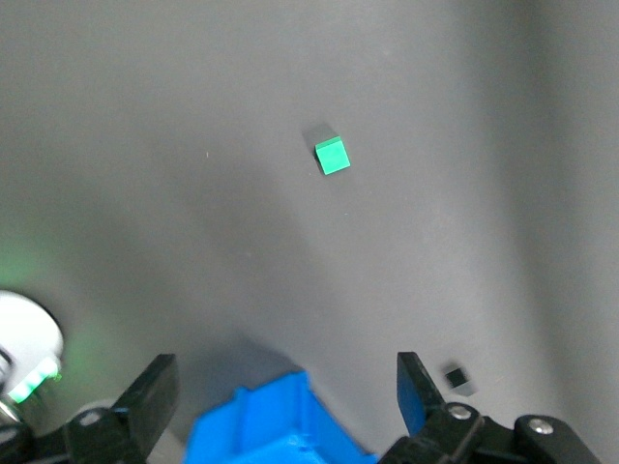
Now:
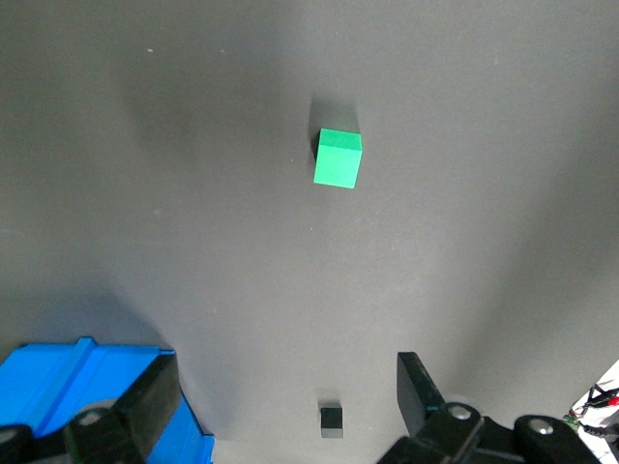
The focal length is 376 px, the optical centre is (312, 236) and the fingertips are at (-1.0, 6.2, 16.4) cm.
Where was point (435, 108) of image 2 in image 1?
[373, 98]
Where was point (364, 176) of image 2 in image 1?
[355, 158]
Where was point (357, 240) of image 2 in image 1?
[378, 206]
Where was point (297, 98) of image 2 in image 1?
[293, 136]
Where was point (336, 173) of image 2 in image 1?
[335, 162]
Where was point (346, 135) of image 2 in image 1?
[331, 140]
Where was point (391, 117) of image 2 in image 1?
[350, 117]
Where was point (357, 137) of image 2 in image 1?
[337, 137]
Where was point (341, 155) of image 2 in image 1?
[332, 149]
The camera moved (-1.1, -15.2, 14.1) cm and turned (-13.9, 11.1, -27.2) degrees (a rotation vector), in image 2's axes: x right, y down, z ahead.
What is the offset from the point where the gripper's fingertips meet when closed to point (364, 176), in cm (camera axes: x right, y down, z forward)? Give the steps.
Same point in image 1: (355, 158)
Lens distortion: small
Corrected for the turn = (355, 158) rotated by (13.9, -11.1, 27.2) degrees = (340, 75)
Parallax in y = 75 - 176 = -101 px
Pixels from centre = 75 - 236 = -161 px
Depth = (focal length * move down - pixels from centre * move ahead) / parallax = (376 * (-15.2) - (-161) * 14.1) / (-101) = (-5715.2 - (-2270.1)) / (-101) = -3445.1 / (-101) = 34.1 cm
Right of the camera = (x - centre x) * depth / focal length = (364 - 312) * 34.1 / 376 = 4.7 cm
Down from the camera = (y - centre y) * depth / focal length = (176 - 236) * 34.1 / 376 = -5.4 cm
From the fingertips = (right, down, depth) - fingertips = (4.7, -5.4, 34.1) - (-1.0, 6.2, 16.4) = (5.7, -11.6, 17.7) cm
Would the fingertips close on that exact spot? no
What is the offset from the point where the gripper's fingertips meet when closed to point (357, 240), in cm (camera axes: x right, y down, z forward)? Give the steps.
Same point in image 1: (378, 206)
Lens distortion: small
Corrected for the turn = (378, 206) rotated by (13.9, -11.1, 27.2) degrees = (336, 133)
Parallax in y = 133 - 240 = -107 px
Pixels from centre = 133 - 236 = -103 px
Depth = (focal length * move down - pixels from centre * move ahead) / parallax = (376 * (-15.2) - (-103) * 14.1) / (-107) = (-5715.2 - (-1452.3)) / (-107) = -4262.9 / (-107) = 39.8 cm
Right of the camera = (x - centre x) * depth / focal length = (357 - 312) * 39.8 / 376 = 4.8 cm
Down from the camera = (y - centre y) * depth / focal length = (240 - 236) * 39.8 / 376 = 0.4 cm
From the fingertips = (right, down, depth) - fingertips = (4.8, 0.4, 39.8) - (-1.0, 6.2, 16.4) = (5.8, -5.8, 23.4) cm
Would the fingertips close on that exact spot? no
